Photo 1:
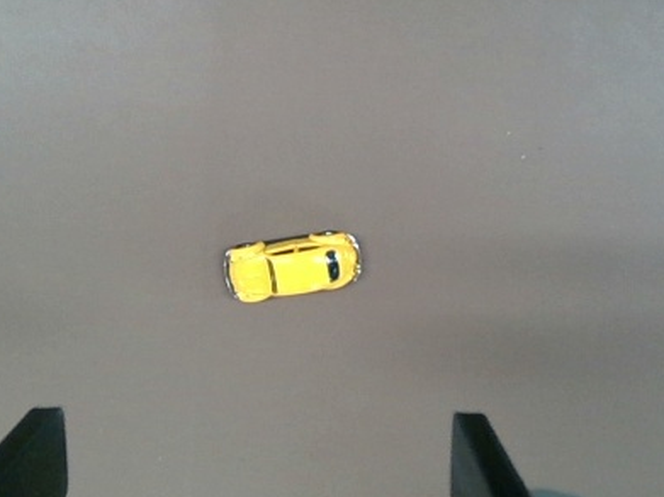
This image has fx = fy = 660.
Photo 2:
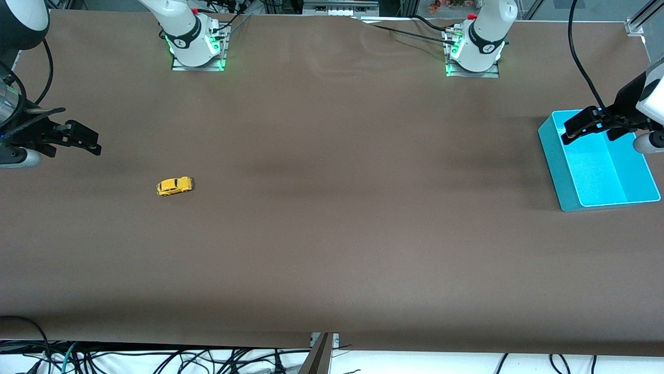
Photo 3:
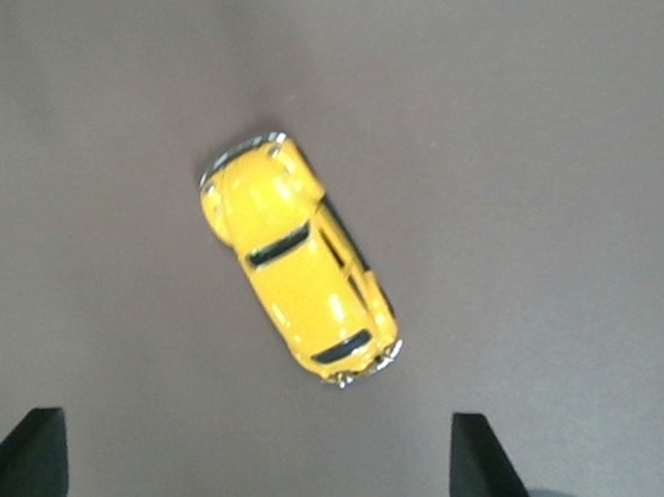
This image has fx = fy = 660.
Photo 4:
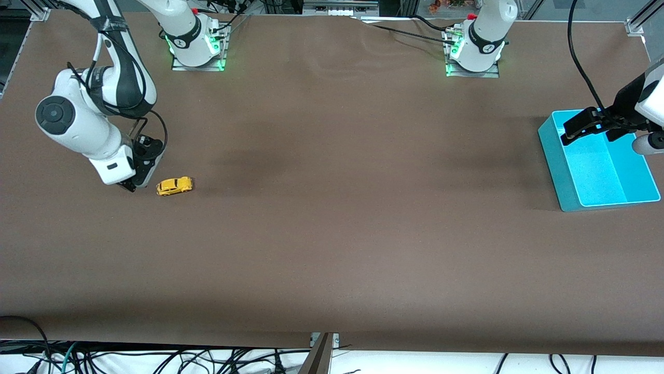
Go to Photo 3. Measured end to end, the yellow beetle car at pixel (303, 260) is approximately 105 mm.
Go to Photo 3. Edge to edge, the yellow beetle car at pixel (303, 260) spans 44 mm.
